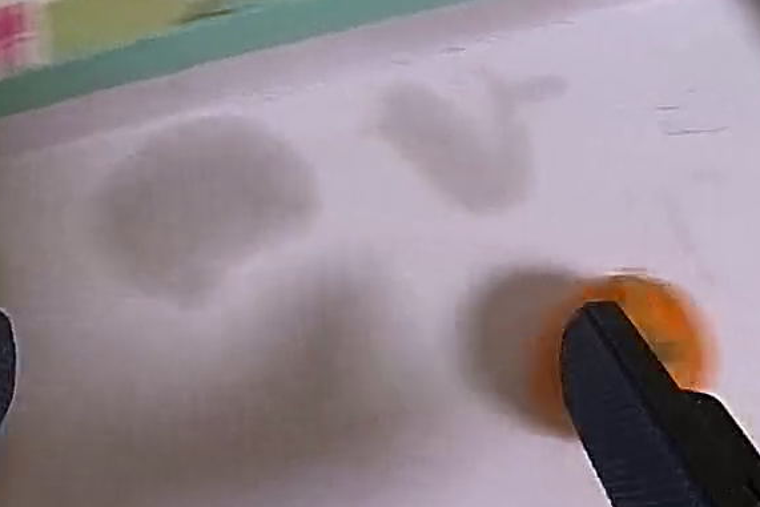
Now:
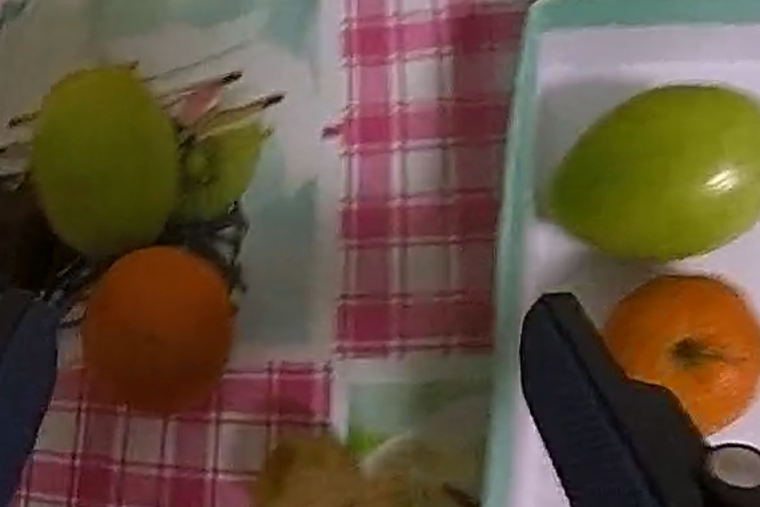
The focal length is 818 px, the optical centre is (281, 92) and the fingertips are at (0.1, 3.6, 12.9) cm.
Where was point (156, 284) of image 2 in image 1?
out of view
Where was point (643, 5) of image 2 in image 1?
out of view
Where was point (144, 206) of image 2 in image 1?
out of view
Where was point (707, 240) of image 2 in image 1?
out of view
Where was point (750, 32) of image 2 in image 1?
[4, 128]
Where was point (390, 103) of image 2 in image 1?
out of view
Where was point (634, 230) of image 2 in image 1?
out of view
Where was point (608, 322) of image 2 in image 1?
out of view
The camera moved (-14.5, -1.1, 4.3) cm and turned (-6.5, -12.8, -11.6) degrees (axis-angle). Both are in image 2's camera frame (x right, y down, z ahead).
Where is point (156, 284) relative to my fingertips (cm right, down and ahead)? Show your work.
Same point in image 1: out of view, so can't triangulate
Depth ≈ 17.4 cm
Right of the camera = (x − centre x) × depth ÷ focal length = (156 − 281) × 17.4 ÷ 818 = -2.7 cm
Down from the camera = (y − centre y) × depth ÷ focal length = (284 − 92) × 17.4 ÷ 818 = 4.1 cm
From the fingertips = (right, down, depth) − fingertips = (-2.7, 4.1, 17.4) − (0.1, 3.6, 12.9) = (-2.8, 0.5, 4.5) cm
Would the fingertips close on that exact spot? no
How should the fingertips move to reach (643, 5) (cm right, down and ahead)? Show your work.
Same point in image 1: out of view, so can't triangulate
Depth ≈ 18.0 cm
Right of the camera ≈ 8.6 cm
Down from the camera ≈ -2.1 cm
From the fingertips = (right, down, depth) − fingertips = (8.6, -2.1, 18.0) − (0.1, 3.6, 12.9) = (8.5, -5.7, 5.1) cm
Would the fingertips close on that exact spot? no
